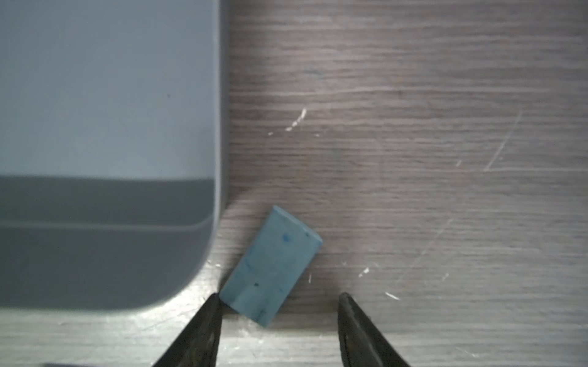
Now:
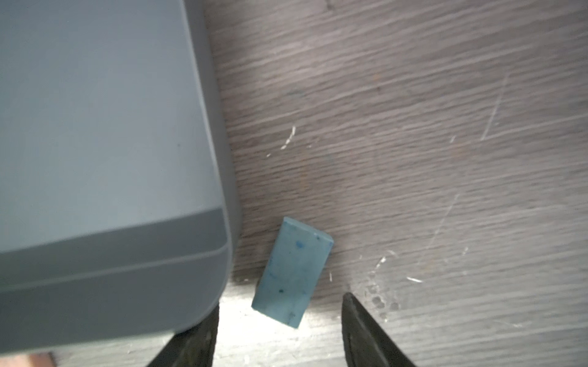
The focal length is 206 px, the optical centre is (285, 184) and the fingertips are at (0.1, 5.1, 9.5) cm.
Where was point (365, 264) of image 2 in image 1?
[347, 271]
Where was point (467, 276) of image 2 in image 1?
[441, 301]
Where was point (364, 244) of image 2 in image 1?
[350, 250]
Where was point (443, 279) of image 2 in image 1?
[419, 300]
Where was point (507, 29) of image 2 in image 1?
[531, 67]
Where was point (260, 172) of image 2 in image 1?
[257, 150]
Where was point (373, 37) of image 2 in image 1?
[407, 36]
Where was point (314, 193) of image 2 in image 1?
[310, 186]
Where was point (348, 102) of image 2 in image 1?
[367, 99]
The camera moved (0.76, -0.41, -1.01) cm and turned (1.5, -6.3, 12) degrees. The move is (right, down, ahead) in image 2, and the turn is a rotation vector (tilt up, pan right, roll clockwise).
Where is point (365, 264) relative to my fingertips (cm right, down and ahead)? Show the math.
Same point in image 1: (347, 271)
Lens distortion: small
With the camera's turn undone = (347, 271) rotated by (-1.5, 6.3, -12) degrees = (392, 263)
Parallax in x = 392 − 365 = 27 px
Pixels from centre = 392 − 285 = 107 px
Depth = (focal length × move right − pixels from centre × move ahead) ÷ parallax = (206 × 0.76 − 107 × (-1.01)) ÷ 27 = (156.56 − (-108.07)) ÷ 27 = 264.63 ÷ 27 = 9.8 cm
Right of the camera ≈ 3.8 cm
Down from the camera ≈ 3.6 cm
From the fingertips = (right, down, depth) − fingertips = (3.8, 3.6, 9.8) − (0.1, 5.1, 9.5) = (3.7, -1.5, 0.3) cm
Is that point where the fingertips would close? maybe
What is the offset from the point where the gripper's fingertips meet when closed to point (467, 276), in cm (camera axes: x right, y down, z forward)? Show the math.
Same point in image 1: (441, 301)
Lens distortion: small
With the camera's turn undone = (441, 301) rotated by (-1.5, 6.3, -12) degrees = (508, 279)
Parallax in x = 508 − 467 = 41 px
Pixels from centre = 508 − 285 = 223 px
Depth = (focal length × move right − pixels from centre × move ahead) ÷ parallax = (206 × 0.76 − 223 × (-1.01)) ÷ 41 = (156.56 − (-225.23)) ÷ 41 = 381.79 ÷ 41 = 9.3 cm
Right of the camera ≈ 8.2 cm
Down from the camera ≈ 3.9 cm
From the fingertips = (right, down, depth) − fingertips = (8.2, 3.9, 9.3) − (0.1, 5.1, 9.5) = (8.1, -1.2, -0.2) cm
Is that point where the fingertips would close? no
